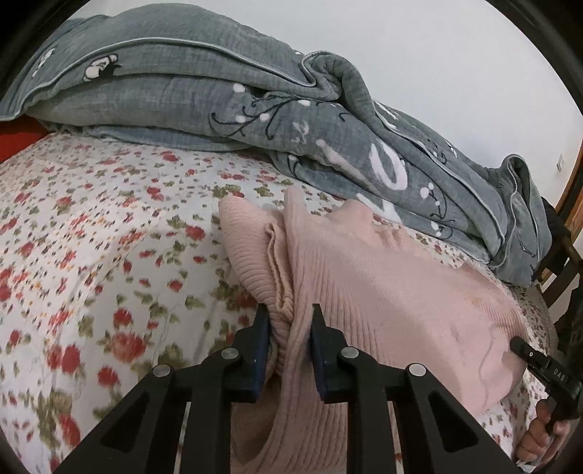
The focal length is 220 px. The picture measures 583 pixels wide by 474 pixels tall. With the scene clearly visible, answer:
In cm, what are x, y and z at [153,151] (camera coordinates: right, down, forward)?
(-21.2, -16.2, 28.2)

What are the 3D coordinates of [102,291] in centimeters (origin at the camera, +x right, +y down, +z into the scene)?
(-12.7, 2.6, 11.3)

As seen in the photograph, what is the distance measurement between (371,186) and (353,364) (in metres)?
0.33

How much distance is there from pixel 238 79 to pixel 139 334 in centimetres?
33.4

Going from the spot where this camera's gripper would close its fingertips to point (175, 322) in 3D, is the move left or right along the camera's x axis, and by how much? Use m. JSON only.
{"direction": "left", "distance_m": 0.071}

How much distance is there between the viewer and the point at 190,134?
30.4cm

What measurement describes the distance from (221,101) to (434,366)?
396 millimetres

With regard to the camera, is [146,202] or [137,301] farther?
[146,202]

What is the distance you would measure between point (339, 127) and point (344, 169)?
68 millimetres

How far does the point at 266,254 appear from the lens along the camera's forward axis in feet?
0.47

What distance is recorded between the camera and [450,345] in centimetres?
15.7

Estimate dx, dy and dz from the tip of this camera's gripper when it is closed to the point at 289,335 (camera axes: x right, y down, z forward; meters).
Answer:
(0.001, 0.009, -0.016)

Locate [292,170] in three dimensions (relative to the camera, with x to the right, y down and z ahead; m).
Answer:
(0.008, -0.133, 0.340)

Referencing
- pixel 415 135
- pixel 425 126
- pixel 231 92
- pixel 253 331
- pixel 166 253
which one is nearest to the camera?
pixel 253 331

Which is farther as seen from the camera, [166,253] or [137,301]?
[166,253]

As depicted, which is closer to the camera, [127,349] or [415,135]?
[127,349]

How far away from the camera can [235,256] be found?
13.9 centimetres

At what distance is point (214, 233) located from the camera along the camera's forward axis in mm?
204

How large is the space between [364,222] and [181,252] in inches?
8.33

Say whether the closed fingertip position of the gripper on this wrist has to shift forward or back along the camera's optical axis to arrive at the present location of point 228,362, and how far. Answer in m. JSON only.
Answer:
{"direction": "back", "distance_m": 0.059}

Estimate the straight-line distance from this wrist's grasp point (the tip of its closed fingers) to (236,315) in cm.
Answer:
4.1

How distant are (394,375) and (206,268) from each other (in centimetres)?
14.8

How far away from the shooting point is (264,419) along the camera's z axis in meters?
0.10

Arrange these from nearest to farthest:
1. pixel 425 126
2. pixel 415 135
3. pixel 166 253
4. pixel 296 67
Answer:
pixel 166 253 → pixel 296 67 → pixel 415 135 → pixel 425 126

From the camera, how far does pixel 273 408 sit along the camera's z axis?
0.10 meters

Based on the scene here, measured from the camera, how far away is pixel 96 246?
13.4 cm

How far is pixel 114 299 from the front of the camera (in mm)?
114
